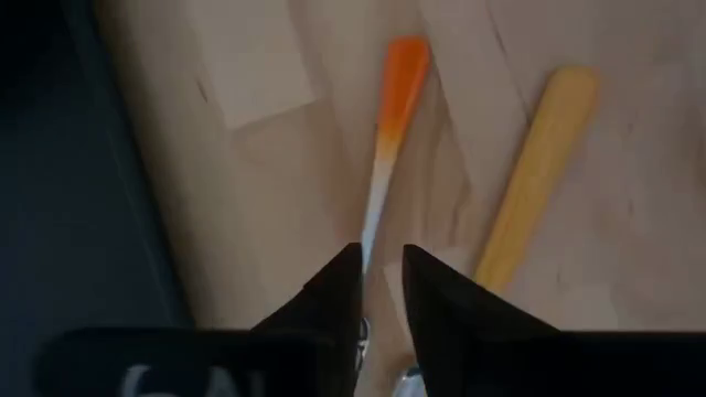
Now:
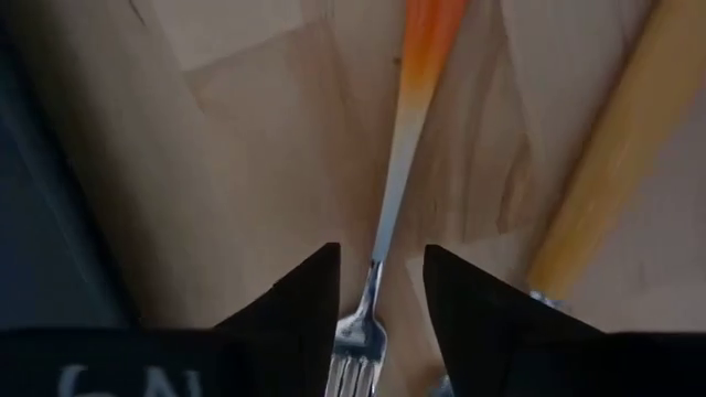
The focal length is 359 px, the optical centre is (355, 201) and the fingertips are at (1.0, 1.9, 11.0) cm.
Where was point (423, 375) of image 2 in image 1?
[398, 362]
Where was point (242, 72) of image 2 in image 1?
[272, 130]
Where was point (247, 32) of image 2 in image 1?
[277, 104]
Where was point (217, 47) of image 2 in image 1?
[256, 114]
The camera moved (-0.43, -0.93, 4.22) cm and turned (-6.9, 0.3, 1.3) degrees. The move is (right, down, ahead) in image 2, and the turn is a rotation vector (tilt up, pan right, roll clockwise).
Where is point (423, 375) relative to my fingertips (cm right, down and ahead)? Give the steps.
Same point in image 1: (398, 362)
Lens distortion: small
Without the rotation = (398, 362) rotated by (6.9, -0.3, -1.3) degrees = (397, 311)
Disparity in y = 311 - 375 = -64 px
Pixels from centre = 311 - 201 = 110 px
Depth = (focal length * move down - pixels from centre * move ahead) / disparity = (359 * (-0.93) - 110 * 4.22) / (-64) = (-333.87 - 464.2) / (-64) = -798.07 / (-64) = 12.5 cm
Right of the camera = (x - centre x) * depth / focal length = (423 - 355) * 12.5 / 359 = 2.4 cm
Down from the camera = (y - centre y) * depth / focal length = (375 - 201) * 12.5 / 359 = 6.1 cm
Offset = (right, down, depth) - fingertips = (2.4, 6.1, 12.5) - (1.0, 1.9, 11.0) = (1.4, 4.2, 1.5) cm
Is that point where the fingertips would close? no
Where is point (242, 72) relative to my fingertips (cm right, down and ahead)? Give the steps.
Same point in image 1: (272, 130)
Lens distortion: small
Without the rotation = (272, 130) rotated by (6.9, -0.3, -1.3) degrees = (265, 86)
Disparity in x = 265 - 242 = 23 px
Pixels from centre = 265 - 355 = -90 px
Depth = (focal length * move right - pixels from centre * move ahead) / disparity = (359 * (-0.43) - (-90) * 4.22) / 23 = (-154.37 - (-379.8)) / 23 = 225.43 / 23 = 9.8 cm
Right of the camera = (x - centre x) * depth / focal length = (242 - 355) * 9.8 / 359 = -3.1 cm
Down from the camera = (y - centre y) * depth / focal length = (72 - 201) * 9.8 / 359 = -3.5 cm
Offset = (right, down, depth) - fingertips = (-3.1, -3.5, 9.8) - (1.0, 1.9, 11.0) = (-4.1, -5.4, -1.2) cm
Is that point where the fingertips would close? no
